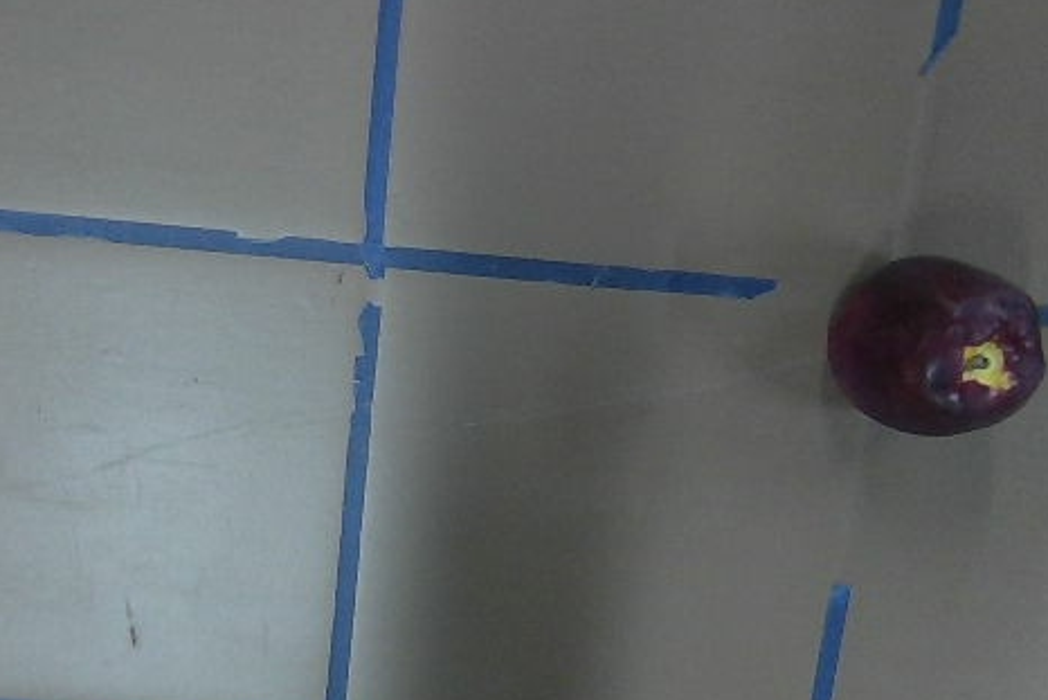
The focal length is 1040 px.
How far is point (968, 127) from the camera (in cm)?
46.3
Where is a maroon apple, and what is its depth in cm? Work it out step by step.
Location: (934, 340)
Endpoints: (936, 257), (936, 435)
Apparent size = 435 - 257 = 178 px
True size ≈ 7.4 cm
Distance = focal length × true size / apparent size = 1040 × 7.4 / 178 = 43.2 cm
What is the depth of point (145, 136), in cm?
46.4
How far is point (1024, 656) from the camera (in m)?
0.513
